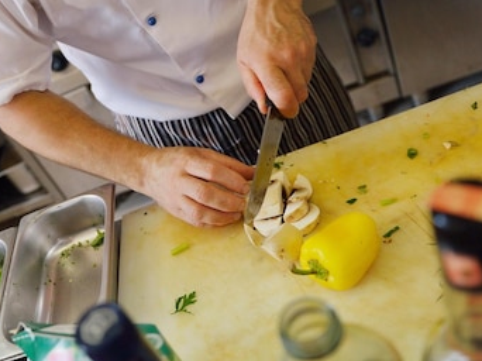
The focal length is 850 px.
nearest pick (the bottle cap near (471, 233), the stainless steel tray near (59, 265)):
bottle cap
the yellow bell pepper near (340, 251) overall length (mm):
101
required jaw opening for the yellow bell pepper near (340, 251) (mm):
68
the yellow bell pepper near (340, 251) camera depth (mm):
923
